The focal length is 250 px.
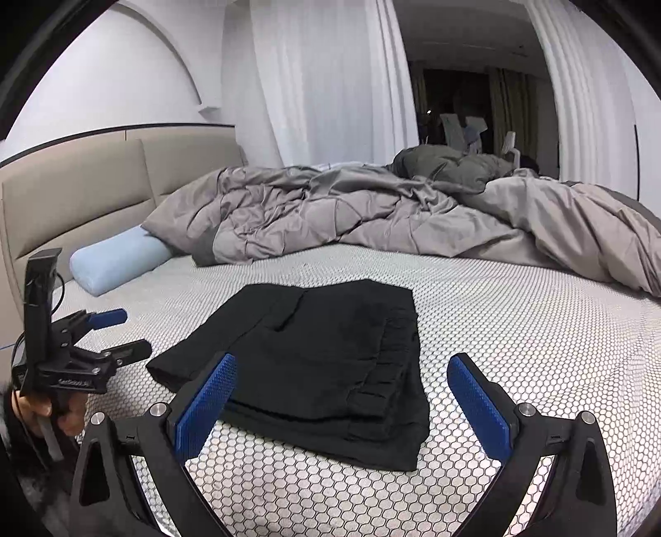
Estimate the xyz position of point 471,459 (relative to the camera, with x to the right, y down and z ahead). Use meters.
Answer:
(0.111, 0.148, 0.157)

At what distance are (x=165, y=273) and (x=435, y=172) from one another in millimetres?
943

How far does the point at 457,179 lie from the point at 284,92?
1908mm

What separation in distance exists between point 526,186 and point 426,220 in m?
0.300

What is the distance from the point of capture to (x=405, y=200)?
74.0 cm

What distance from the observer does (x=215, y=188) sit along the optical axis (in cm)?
98.5

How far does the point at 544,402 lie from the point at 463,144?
421.7cm

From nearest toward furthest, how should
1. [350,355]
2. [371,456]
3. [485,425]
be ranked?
[485,425]
[371,456]
[350,355]

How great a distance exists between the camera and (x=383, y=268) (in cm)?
56.0

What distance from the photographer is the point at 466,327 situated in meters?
0.318

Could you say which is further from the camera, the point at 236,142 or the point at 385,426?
the point at 236,142

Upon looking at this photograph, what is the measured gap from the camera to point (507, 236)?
0.536 meters

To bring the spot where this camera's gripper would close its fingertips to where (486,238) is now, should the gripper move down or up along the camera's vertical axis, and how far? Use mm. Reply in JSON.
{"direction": "up", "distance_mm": 147}

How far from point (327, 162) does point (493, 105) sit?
357.9cm

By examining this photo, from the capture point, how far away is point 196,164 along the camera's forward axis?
1535mm

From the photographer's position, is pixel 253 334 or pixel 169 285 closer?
pixel 253 334

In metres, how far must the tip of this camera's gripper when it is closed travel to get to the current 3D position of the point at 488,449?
0.085

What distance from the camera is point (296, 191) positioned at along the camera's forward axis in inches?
38.07

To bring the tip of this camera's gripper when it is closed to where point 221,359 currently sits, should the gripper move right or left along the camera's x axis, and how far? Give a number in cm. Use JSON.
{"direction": "left", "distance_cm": 5.3}

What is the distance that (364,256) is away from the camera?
644 mm

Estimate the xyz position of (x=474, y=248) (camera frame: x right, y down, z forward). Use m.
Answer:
(0.339, -0.086, 0.575)

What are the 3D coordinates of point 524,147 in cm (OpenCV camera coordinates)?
(323.1, -236.8, 313.7)

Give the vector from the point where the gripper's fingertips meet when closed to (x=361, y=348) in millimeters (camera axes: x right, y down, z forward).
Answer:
(23, 35, 143)

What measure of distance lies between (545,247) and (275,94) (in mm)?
2263

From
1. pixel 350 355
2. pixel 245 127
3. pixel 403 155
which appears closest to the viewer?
pixel 350 355

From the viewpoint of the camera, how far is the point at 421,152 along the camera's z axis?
0.813 meters

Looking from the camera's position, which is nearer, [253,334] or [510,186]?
[253,334]
